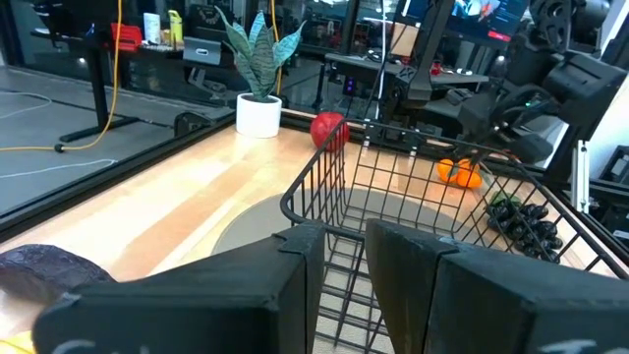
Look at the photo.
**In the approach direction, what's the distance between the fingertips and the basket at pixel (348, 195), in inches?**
Estimated 14 inches.

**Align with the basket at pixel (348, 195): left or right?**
From what I can see, right.

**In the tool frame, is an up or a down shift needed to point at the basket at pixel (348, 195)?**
The gripper should go down.

